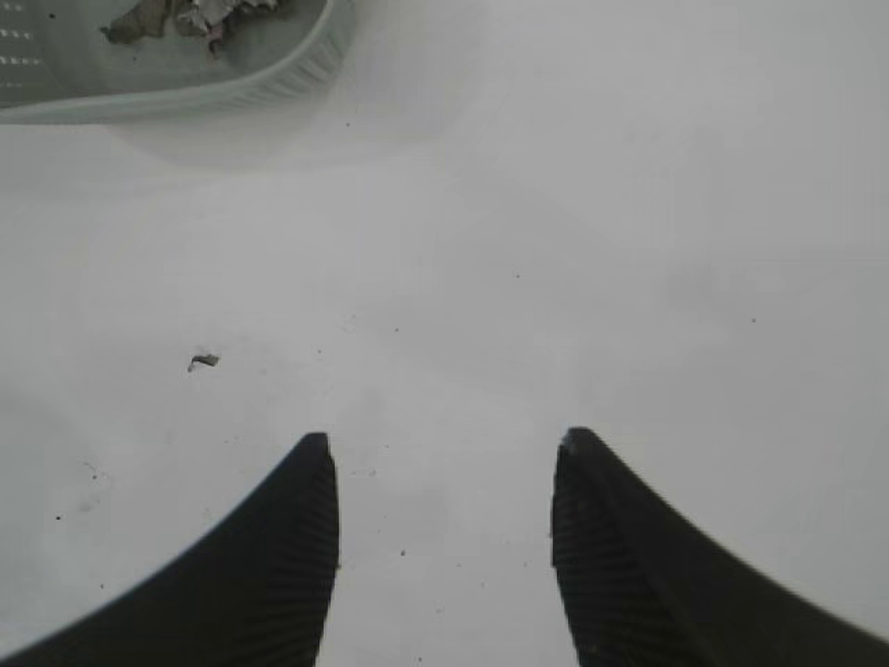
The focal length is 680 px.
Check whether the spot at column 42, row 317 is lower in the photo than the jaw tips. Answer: No.
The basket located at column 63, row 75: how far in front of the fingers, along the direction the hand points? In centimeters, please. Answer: 19.4 cm.
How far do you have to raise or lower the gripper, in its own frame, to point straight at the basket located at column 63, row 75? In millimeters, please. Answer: 43 mm up.
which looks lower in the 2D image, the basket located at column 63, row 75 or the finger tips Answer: The finger tips.
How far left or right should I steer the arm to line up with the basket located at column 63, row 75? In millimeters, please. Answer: 148 mm left.
